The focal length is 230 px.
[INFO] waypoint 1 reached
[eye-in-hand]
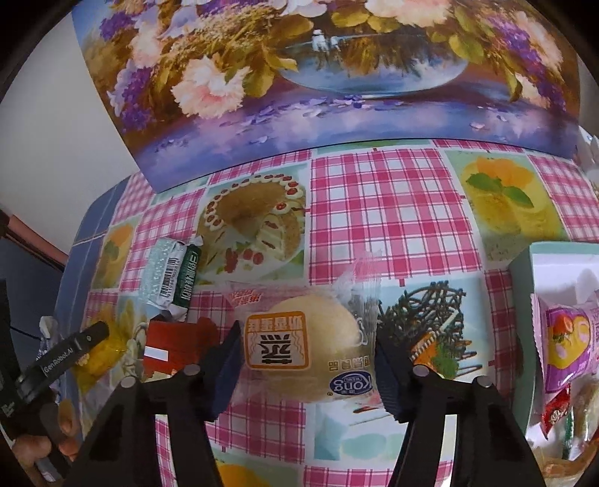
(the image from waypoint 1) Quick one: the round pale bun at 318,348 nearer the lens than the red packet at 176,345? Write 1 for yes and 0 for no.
1
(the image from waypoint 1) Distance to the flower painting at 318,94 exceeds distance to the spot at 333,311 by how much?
Around 6.1 centimeters, I think.
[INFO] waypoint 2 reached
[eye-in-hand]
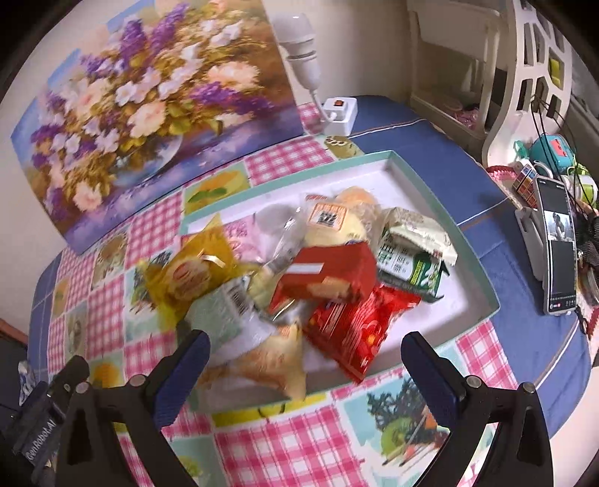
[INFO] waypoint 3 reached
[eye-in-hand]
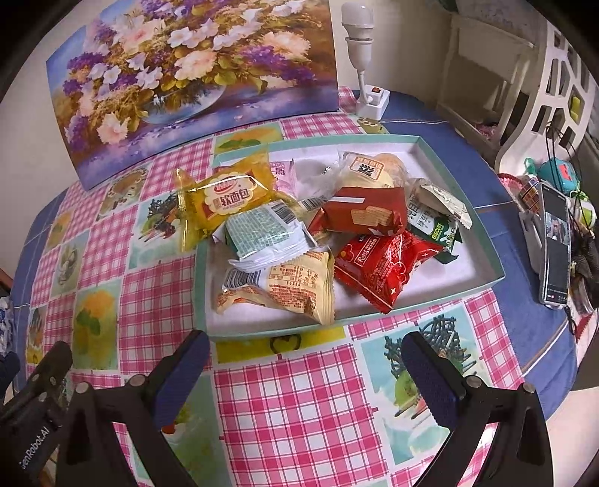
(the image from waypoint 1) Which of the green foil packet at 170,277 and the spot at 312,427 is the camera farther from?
The green foil packet at 170,277, it's more distant.
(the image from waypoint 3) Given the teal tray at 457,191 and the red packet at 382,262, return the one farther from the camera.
Probably the teal tray.
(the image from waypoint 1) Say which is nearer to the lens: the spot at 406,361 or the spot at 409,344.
The nearer one is the spot at 406,361.
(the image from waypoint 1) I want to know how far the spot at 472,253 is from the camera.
I'd estimate 12.6 centimeters.
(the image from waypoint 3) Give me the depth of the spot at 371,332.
It's roughly 18.3 centimeters from the lens.
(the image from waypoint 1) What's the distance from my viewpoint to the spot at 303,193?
18.6 centimeters from the camera.
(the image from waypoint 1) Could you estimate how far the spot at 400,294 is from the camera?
Estimated at 13.3 centimeters.
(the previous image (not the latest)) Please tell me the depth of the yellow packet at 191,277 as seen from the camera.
Depth: 17.2 centimeters.
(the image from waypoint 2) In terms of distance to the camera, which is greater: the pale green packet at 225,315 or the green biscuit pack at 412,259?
I'd go with the green biscuit pack.
